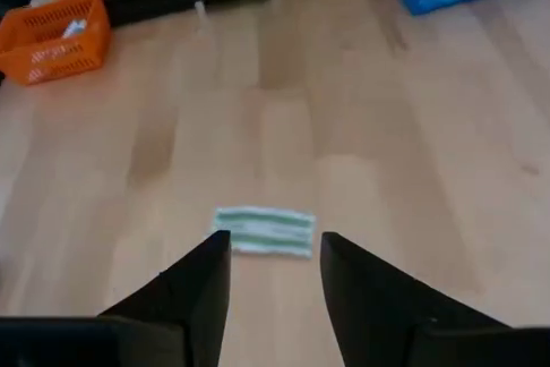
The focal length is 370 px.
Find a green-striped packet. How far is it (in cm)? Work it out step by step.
Position in the image: (271, 230)
Opposite edges: (212, 226), (313, 234)
Size in the image = √((313 - 212)² + (234 - 226)²) = 101 px
Physical size ≈ 8.5 cm
Depth = focal length × physical size / size in the image = 370 × 8.5 / 101 = 31.1 cm
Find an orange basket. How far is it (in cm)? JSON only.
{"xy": [37, 57], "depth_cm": 47.8}
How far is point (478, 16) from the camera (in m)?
0.39
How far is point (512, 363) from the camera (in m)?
0.04
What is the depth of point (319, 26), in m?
0.44
